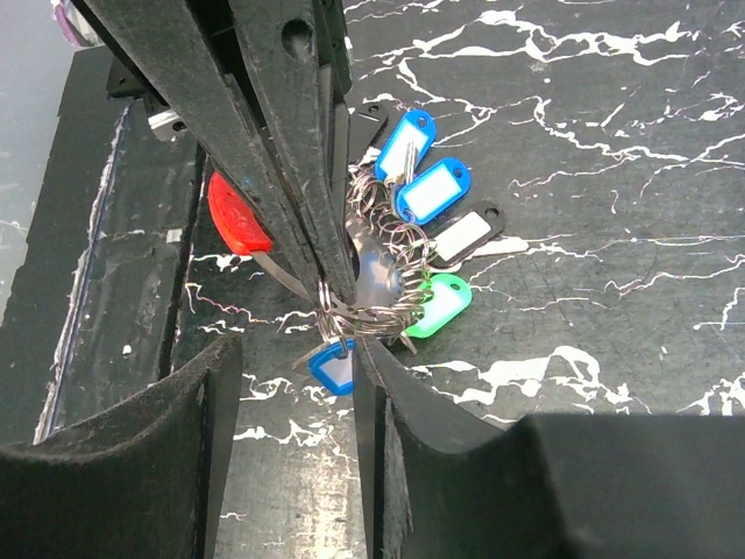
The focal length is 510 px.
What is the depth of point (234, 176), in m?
0.142
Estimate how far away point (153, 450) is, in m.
0.068
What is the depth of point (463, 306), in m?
0.242
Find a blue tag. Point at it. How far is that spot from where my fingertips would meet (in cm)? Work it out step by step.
Where the fingertips would meet: pixel (294, 344), depth ≈ 14.9 cm
Blue tag: pixel (441, 185), depth ≈ 26.2 cm
Ahead = object depth - fingertip depth = 26.2 - 14.9 = 11.3 cm
Right of the fingertips ≈ 7.0 cm
Down from the fingertips ≈ -6.9 cm
Total distance = sqrt(ahead^2 + right^2 + down^2) = sqrt(11.3^2 + 7.0^2 + (-6.9)^2) = 15.0 cm
